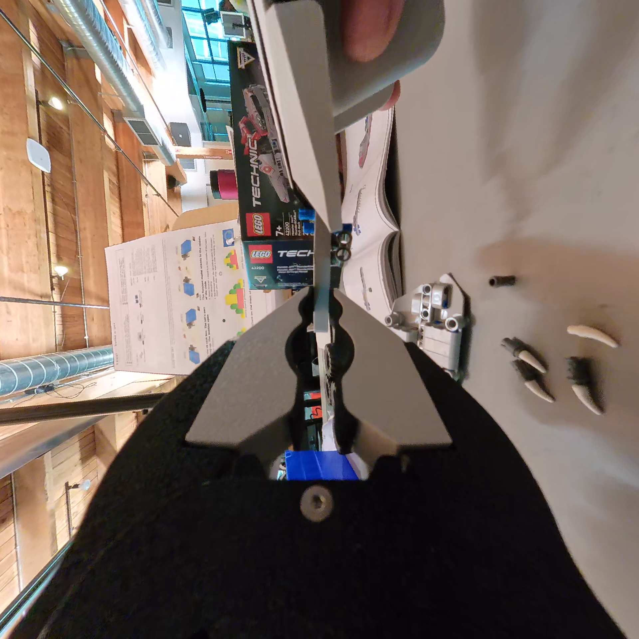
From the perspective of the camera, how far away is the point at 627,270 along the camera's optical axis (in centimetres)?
8.3

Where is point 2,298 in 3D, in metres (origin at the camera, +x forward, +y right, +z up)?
(2.153, -2.546, 0.170)

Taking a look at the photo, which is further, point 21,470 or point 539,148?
point 21,470

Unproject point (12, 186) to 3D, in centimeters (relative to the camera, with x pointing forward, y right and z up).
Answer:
(267.2, -306.3, 132.5)

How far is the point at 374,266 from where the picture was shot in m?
0.23

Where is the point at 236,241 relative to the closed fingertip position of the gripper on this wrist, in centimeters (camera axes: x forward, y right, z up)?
(32.8, -14.8, 12.6)

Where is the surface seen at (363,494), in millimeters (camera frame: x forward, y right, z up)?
(51, 8, -33)

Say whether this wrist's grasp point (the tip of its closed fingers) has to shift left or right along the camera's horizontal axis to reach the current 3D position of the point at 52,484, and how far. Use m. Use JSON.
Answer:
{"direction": "left", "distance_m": 2.807}

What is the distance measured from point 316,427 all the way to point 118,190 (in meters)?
5.65

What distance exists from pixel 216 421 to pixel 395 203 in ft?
0.72

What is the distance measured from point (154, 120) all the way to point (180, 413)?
6429 mm

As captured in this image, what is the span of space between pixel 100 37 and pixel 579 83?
5337 millimetres

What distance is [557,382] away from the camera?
0.11 meters

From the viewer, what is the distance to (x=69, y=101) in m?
3.72

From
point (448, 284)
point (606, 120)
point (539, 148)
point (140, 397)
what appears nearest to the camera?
point (606, 120)

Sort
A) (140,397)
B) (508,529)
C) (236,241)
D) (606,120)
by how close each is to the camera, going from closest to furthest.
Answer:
(508,529), (606,120), (236,241), (140,397)

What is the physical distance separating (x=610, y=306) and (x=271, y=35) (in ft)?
0.43

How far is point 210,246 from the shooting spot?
1.633ft

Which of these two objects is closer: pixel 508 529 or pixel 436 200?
pixel 508 529

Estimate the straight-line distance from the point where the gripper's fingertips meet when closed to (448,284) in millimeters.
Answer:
79

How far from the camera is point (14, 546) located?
104.62 inches

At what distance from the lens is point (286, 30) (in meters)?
0.07

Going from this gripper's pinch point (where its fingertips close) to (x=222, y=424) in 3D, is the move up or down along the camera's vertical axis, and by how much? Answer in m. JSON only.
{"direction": "down", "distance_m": 0.041}

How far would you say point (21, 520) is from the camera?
268.5 centimetres

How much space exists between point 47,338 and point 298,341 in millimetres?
3892

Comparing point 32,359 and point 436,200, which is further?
point 32,359

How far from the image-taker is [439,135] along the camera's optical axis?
0.17 metres
